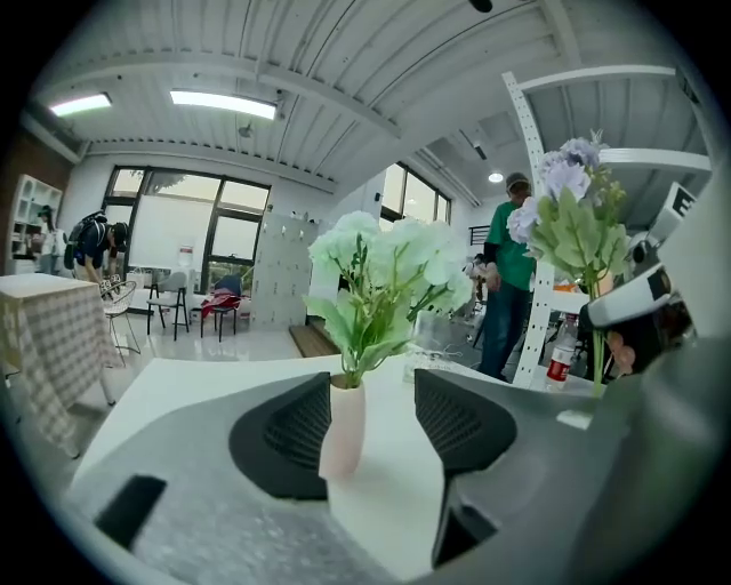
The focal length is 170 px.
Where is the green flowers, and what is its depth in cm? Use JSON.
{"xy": [383, 269], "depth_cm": 13.8}
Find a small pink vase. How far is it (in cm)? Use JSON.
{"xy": [342, 430], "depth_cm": 14.1}
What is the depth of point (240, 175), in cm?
230.7
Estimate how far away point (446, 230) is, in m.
0.12
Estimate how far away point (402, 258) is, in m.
0.13
